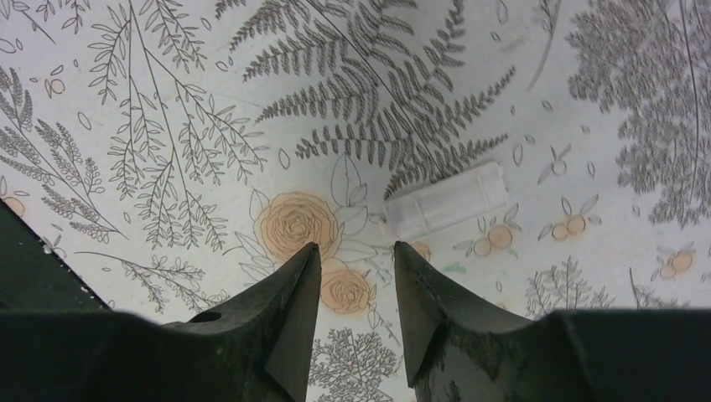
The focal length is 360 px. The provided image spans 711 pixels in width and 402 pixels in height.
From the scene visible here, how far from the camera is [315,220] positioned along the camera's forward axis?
6.89 inches

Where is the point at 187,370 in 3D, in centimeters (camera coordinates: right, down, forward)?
(-2.0, 2.0, 4.3)

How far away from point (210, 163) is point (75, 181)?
0.218 feet

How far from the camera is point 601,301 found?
19.0 centimetres

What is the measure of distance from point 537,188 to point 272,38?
13.4 cm

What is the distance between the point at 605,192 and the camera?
169 mm

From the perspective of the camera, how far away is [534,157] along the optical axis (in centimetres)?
16.3

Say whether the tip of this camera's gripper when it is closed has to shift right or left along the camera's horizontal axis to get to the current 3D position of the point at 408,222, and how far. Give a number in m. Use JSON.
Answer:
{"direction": "right", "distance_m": 0.024}

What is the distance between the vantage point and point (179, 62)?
0.496 ft

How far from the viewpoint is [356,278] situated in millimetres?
186

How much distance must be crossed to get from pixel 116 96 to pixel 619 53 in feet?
0.702

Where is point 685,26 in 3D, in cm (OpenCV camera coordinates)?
(13.1, -7.2, 14.5)

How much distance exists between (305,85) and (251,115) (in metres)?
0.027

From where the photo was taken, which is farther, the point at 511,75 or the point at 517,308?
the point at 517,308

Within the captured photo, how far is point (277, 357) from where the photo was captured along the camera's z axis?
7.2 centimetres

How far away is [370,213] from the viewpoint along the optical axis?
0.174m

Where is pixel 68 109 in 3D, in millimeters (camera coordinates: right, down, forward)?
(-128, -42, 158)

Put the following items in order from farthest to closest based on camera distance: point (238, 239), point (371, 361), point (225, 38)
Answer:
point (371, 361)
point (238, 239)
point (225, 38)

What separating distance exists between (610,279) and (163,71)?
0.235 meters

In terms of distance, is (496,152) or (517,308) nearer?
(496,152)

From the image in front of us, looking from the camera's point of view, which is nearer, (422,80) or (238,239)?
(422,80)

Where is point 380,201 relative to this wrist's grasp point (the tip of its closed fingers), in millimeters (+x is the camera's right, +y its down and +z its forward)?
(11, -20, 22)

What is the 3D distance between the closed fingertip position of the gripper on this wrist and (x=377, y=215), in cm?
3.0

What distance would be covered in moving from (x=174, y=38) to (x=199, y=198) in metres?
0.070

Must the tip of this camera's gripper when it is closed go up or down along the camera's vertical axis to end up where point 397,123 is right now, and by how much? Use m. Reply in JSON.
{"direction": "up", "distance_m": 0.054}

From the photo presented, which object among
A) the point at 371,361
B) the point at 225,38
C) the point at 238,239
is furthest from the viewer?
the point at 371,361

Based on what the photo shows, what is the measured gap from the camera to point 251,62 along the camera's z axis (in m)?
0.151
